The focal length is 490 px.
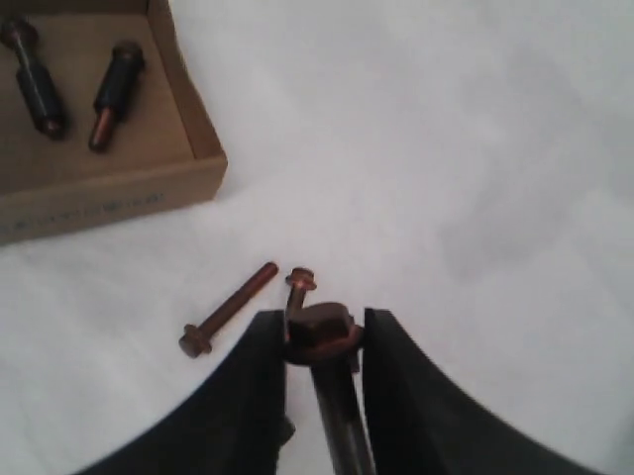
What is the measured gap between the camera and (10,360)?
25.0cm

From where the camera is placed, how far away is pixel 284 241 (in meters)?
0.334

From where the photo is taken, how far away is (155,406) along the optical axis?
0.269 meters

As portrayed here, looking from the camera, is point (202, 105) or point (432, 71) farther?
point (432, 71)

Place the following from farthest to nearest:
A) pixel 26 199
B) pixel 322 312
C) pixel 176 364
1. pixel 176 364
2. pixel 26 199
3. pixel 322 312

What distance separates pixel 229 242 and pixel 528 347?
0.802 ft

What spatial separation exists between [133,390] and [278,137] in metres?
0.195

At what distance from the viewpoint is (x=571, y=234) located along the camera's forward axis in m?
0.445

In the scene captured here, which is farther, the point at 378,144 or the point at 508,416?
the point at 378,144

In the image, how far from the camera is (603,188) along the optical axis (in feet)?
1.593

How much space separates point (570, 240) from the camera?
0.441 meters

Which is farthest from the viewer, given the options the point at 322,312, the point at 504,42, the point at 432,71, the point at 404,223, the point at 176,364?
the point at 504,42

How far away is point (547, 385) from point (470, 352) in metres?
0.071

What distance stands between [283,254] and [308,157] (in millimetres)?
81

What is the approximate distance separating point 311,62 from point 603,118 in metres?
0.337

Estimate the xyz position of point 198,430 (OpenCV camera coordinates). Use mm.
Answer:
(-17, 30, 69)

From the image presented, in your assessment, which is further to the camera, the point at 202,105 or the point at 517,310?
the point at 517,310

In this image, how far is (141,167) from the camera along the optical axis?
31.1cm

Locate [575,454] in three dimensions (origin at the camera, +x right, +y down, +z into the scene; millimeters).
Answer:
(189, 175, 362)

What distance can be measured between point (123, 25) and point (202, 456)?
1.119ft

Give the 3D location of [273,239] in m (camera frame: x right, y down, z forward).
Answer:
(-0.030, 0.016, 0.332)

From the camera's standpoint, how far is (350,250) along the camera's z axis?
352 mm

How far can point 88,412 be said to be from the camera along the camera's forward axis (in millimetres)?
256
